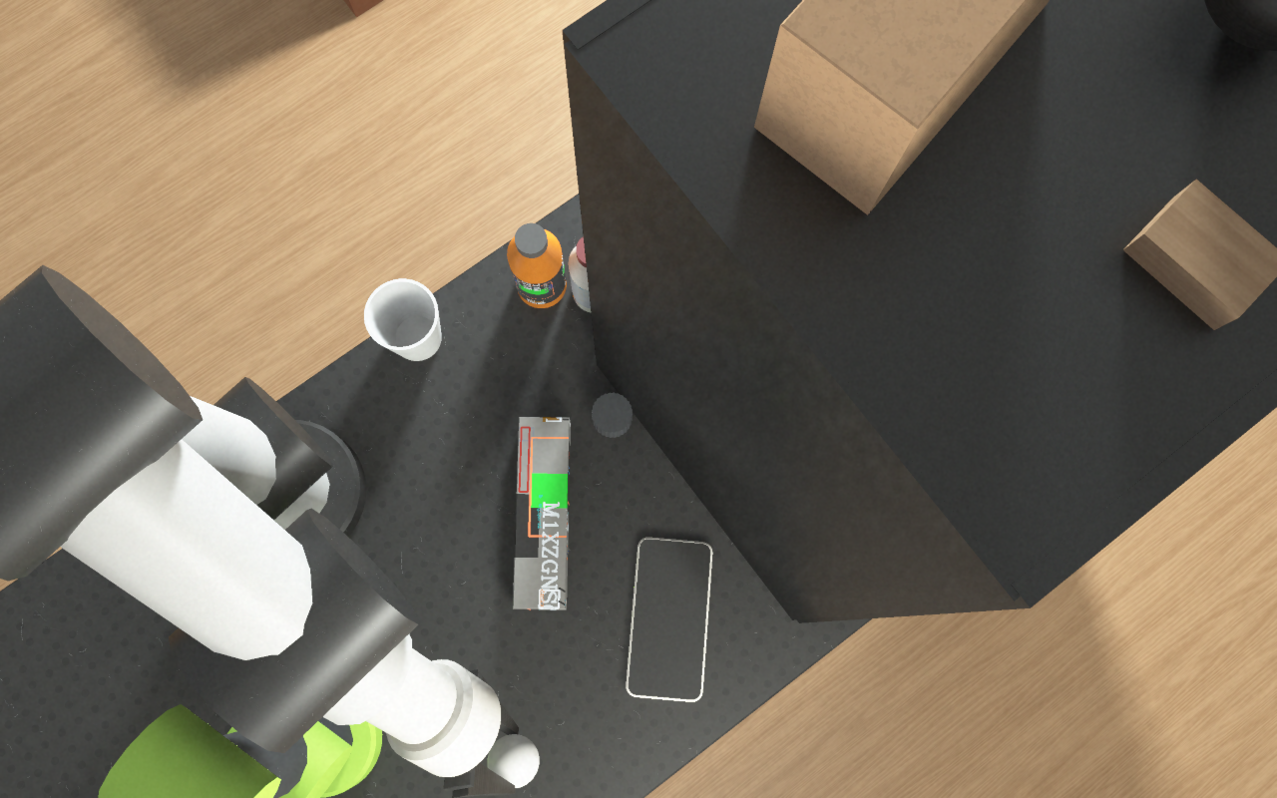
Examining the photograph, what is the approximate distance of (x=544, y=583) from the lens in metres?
1.068

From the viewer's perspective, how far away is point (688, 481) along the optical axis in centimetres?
110.8

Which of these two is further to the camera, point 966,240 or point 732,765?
point 732,765

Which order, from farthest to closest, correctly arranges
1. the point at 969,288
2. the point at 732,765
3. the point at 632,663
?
1. the point at 732,765
2. the point at 632,663
3. the point at 969,288

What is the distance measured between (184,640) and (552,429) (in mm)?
473

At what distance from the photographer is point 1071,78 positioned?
52.5cm

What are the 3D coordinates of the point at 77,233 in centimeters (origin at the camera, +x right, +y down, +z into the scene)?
(-104.2, -30.7, 207.2)

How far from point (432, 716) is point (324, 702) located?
0.114 metres

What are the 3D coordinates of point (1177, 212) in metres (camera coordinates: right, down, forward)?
(0.237, -0.082, 0.490)

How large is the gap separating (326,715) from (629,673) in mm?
396

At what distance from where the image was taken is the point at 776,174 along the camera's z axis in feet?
1.685

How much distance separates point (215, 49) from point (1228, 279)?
2.079m

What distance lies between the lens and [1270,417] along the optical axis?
6.653 ft

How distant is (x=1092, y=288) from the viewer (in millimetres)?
504

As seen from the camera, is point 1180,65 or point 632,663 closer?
point 1180,65

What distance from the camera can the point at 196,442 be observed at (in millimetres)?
690

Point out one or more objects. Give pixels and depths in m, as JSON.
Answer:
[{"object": "ball", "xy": [514, 759], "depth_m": 0.904}, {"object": "cup", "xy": [404, 319], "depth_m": 1.153}]

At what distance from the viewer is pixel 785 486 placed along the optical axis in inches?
28.61
